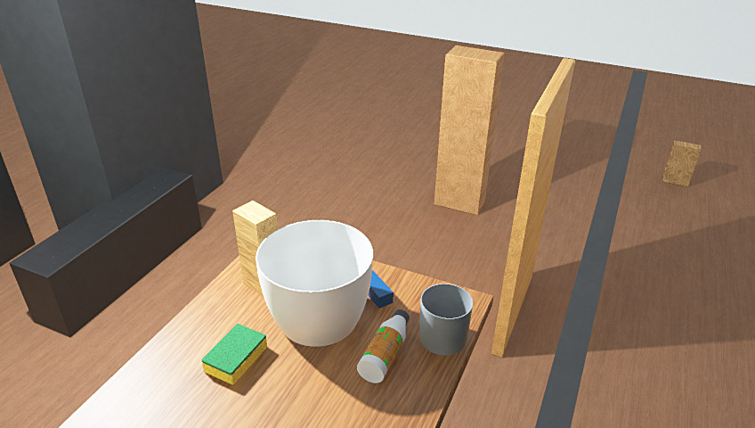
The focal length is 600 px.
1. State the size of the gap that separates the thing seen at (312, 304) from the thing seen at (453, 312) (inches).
3.6
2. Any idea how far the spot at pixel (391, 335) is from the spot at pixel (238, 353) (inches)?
10.3
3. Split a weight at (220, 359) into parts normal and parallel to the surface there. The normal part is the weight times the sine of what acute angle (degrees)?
90
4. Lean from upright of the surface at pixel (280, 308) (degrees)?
7
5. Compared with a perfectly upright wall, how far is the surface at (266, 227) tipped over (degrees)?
0
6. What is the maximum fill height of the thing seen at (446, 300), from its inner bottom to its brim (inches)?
3.3
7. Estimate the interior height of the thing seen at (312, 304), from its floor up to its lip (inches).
5.8
